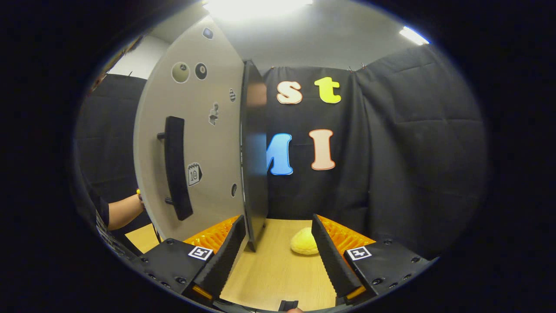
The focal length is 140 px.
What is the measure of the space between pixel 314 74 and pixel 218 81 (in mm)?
874

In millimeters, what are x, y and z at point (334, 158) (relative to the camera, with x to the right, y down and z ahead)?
(343, -13, 818)

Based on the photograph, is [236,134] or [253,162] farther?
[253,162]

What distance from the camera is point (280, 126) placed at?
87.5 centimetres

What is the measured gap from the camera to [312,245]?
466 mm

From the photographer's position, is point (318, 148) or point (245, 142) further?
point (318, 148)

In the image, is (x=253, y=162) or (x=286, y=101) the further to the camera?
(x=286, y=101)

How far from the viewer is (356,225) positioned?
2.314ft

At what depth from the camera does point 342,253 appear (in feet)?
0.22

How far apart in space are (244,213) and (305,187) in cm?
52.4

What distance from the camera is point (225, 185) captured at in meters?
0.31

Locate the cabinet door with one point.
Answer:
(195, 143)

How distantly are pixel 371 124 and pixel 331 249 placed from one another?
845 millimetres

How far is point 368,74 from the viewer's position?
24.19 inches

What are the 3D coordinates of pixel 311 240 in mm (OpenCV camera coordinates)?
(135, 381, 481)

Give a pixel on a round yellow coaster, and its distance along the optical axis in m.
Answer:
(303, 242), 0.488 m

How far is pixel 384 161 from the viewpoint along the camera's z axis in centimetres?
59.7

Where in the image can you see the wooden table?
[278,269]

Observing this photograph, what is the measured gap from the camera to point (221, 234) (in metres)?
0.10

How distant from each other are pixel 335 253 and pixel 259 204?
523 mm
